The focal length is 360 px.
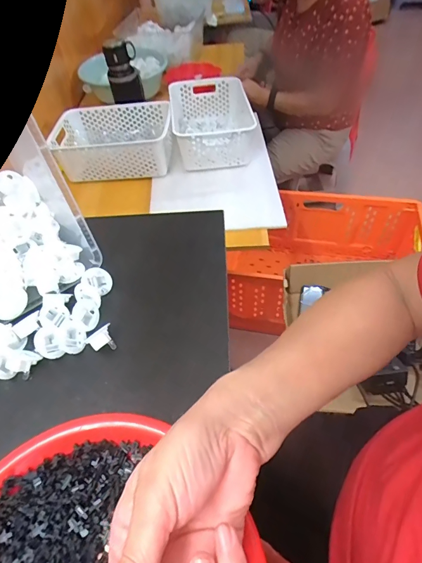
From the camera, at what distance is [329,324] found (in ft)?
0.939

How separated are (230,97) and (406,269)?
3.173 ft

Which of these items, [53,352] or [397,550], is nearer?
[397,550]

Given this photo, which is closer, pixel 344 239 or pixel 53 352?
pixel 53 352

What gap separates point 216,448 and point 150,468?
0.126ft

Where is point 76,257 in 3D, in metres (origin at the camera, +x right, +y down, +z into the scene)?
(-0.162, -0.029, 0.431)

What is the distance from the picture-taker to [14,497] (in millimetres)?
273

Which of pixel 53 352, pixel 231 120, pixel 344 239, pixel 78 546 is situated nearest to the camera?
pixel 78 546

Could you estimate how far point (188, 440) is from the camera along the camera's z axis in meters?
0.206

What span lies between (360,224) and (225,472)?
1.255 metres

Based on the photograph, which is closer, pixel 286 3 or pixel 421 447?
pixel 421 447

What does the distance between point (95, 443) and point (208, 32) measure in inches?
81.58

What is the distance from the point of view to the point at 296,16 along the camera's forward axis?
1.141 m

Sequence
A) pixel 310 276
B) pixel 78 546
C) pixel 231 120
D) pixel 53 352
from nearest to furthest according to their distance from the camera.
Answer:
pixel 78 546
pixel 53 352
pixel 310 276
pixel 231 120

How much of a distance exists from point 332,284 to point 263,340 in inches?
16.97

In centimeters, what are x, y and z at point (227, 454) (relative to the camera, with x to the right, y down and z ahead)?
(0.9, 10.1, 20.9)

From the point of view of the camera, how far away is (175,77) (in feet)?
4.552

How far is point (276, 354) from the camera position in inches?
10.50

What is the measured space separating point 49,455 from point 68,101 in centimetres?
132.4

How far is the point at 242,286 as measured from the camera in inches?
42.35

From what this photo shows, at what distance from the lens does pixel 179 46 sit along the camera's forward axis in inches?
51.95

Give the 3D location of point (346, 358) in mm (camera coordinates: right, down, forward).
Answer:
(105, 60, 279)

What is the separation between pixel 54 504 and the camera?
0.882 ft
